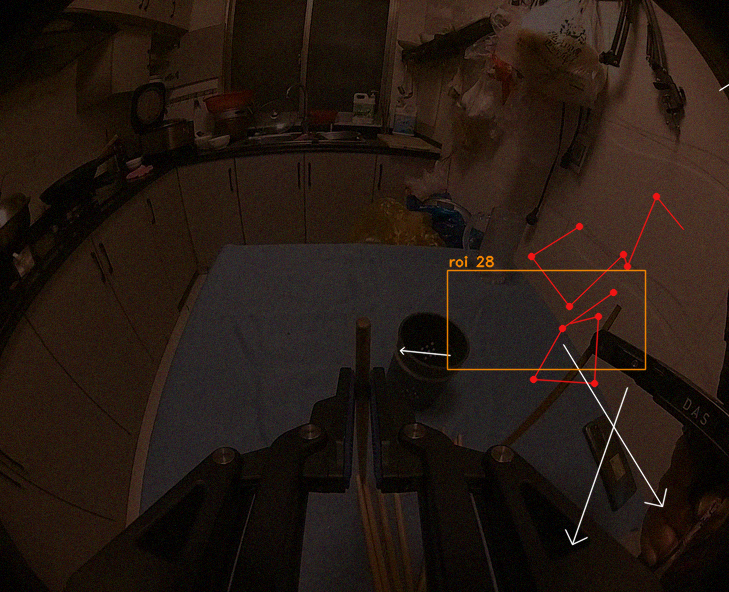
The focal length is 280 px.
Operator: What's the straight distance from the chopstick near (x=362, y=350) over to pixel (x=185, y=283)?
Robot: 165.4 centimeters.
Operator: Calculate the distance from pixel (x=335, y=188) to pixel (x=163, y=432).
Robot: 136.2 centimeters.
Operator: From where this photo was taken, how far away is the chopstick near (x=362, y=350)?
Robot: 11.2 centimeters.
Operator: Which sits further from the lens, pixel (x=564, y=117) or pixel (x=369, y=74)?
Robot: Pixel (x=369, y=74).
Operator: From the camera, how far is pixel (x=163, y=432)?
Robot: 25.6 centimeters.
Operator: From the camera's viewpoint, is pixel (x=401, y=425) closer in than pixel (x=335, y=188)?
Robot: Yes.
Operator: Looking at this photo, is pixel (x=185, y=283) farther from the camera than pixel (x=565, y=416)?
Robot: Yes.
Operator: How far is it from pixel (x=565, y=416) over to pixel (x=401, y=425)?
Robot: 40.8 centimeters.
